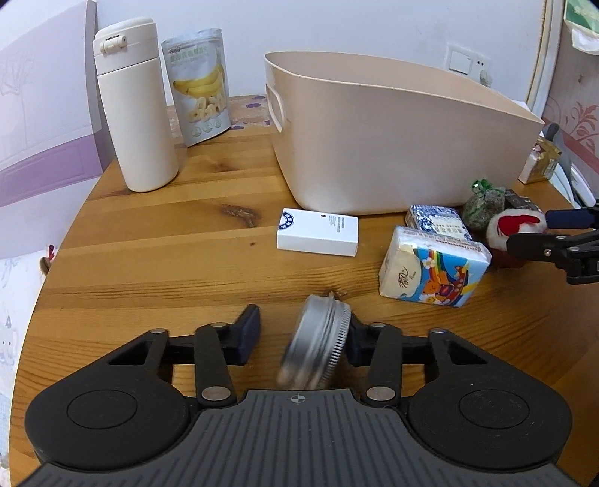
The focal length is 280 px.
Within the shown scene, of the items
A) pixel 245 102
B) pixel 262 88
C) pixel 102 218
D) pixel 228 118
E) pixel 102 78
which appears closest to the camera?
pixel 102 78

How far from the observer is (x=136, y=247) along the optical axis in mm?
209

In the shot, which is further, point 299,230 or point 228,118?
point 228,118

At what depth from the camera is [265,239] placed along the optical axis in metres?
0.22

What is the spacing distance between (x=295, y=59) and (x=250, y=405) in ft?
1.13

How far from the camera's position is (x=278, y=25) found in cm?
42.3

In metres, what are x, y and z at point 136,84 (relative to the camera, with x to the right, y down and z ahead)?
(-0.143, -0.142, 0.185)

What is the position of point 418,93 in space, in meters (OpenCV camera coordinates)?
(0.076, -0.097, 0.146)

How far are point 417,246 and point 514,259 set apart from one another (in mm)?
112

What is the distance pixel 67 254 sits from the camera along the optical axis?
0.20m

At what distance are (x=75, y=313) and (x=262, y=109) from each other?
0.42 m

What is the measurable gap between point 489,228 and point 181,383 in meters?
0.25

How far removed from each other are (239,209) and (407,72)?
0.30m

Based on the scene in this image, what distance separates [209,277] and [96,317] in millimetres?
94

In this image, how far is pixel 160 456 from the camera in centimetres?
3.8

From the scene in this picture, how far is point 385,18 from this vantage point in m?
0.43

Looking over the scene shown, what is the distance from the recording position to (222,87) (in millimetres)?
341

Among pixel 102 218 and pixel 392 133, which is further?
pixel 102 218

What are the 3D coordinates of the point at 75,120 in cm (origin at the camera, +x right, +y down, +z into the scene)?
(-43.1, -24.4, 36.8)

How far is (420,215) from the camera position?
8.49 inches

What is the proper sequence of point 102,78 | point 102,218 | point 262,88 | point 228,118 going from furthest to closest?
point 262,88
point 228,118
point 102,218
point 102,78

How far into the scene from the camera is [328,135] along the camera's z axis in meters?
0.17
